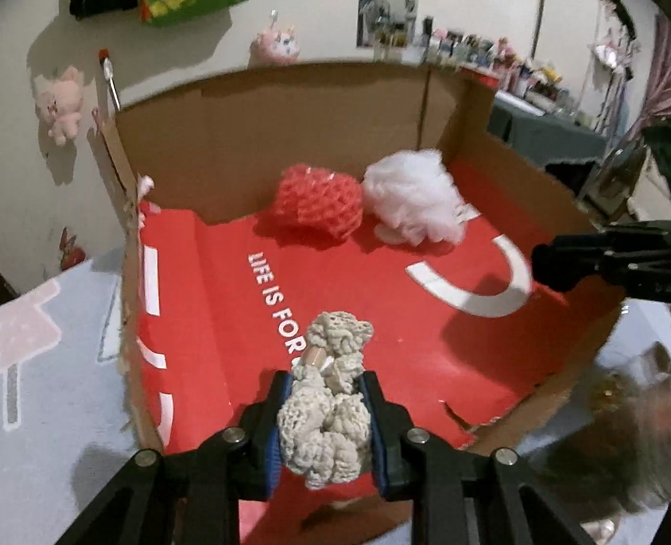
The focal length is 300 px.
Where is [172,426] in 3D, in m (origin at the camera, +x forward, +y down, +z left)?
(0.113, 0.073, 0.079)

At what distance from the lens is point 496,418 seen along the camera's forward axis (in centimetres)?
14.2

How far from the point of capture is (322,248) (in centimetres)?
24.4

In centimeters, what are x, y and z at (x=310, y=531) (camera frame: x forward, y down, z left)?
(9.9, 11.9, 1.1)

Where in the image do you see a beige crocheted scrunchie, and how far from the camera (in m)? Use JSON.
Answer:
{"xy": [326, 433], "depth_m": 0.083}

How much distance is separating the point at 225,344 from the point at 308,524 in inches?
4.52

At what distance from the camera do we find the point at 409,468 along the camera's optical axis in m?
0.07

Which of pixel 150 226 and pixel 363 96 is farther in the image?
pixel 363 96

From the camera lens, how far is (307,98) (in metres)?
0.22

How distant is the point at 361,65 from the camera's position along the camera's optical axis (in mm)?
214

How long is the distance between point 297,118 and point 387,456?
0.807ft

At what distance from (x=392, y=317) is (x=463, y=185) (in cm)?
22.0

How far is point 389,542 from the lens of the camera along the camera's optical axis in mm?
105

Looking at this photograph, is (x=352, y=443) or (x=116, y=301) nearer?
(x=352, y=443)

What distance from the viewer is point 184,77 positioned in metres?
0.75

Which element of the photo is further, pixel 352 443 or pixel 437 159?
pixel 437 159

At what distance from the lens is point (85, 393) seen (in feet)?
0.47

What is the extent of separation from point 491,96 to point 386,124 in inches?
5.14
